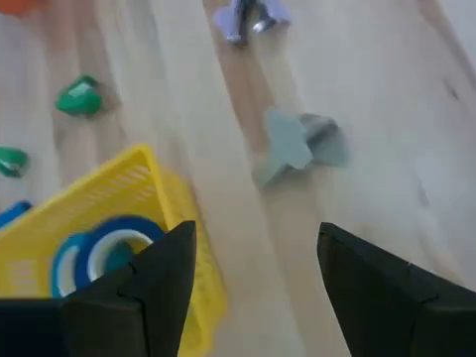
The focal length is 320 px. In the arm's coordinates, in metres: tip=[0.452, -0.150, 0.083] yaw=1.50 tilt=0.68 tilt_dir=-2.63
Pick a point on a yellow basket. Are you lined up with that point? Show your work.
Yellow basket: pixel (131, 186)
Spot straight below the gripper: (307, 238)
Error right in the picture ≈ -0.107 m
Error up in the picture ≈ 0.034 m
Picture right, in the arm's axes = (cos(yaw), sin(yaw)) = (cos(1.50), sin(1.50)) = (0.071, 0.997)
Picture up, in the arm's axes = (-sin(yaw), cos(yaw)) = (-0.997, 0.071)
Move = error right × picture right + error up × picture up = -0.107 × (0.071, 0.997) + 0.034 × (-0.997, 0.071) = (-0.041, -0.104) m
Target = tip + move = (0.452, -0.150) + (-0.041, -0.104) = (0.411, -0.254) m
Length of the move = √((-0.041)² + (-0.104)²) = 0.112 m
Lined up (within 0.02 m)? 0.112 ≥ 0.02, so no
